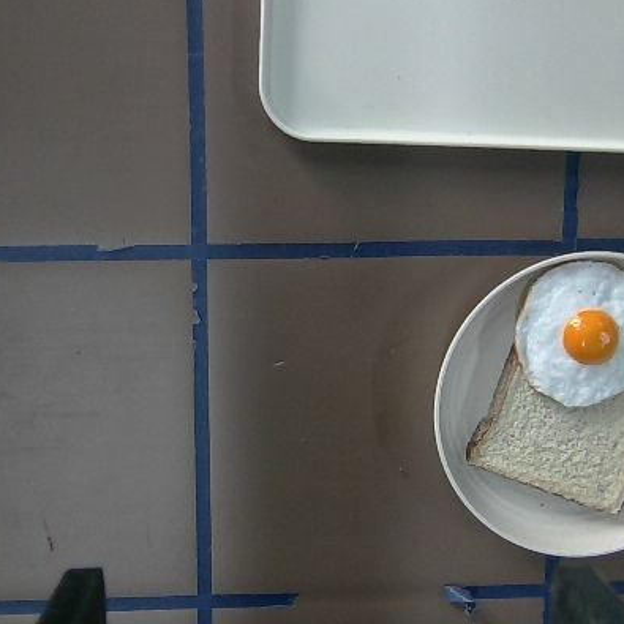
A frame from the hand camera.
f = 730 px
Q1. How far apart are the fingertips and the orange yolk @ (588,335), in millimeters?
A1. About 344mm from the orange yolk @ (588,335).

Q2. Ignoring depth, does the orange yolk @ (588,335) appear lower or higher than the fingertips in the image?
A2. In the image, the orange yolk @ (588,335) appears higher than the fingertips.

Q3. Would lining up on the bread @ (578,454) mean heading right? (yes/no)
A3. yes

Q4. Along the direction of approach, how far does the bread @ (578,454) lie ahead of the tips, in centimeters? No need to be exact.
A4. It's 31cm.

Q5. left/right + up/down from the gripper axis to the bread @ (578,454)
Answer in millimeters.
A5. Shift 189mm to the right and 63mm down.

